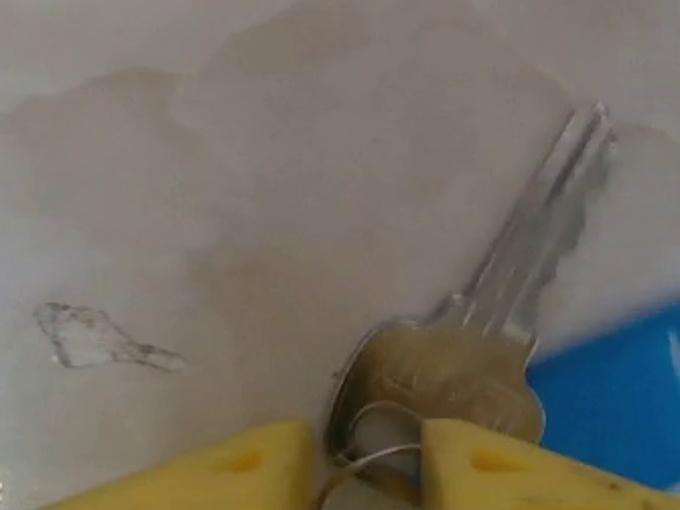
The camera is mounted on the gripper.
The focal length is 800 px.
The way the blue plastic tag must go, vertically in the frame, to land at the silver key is up.
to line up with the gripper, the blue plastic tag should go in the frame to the left.
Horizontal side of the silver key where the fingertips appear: left
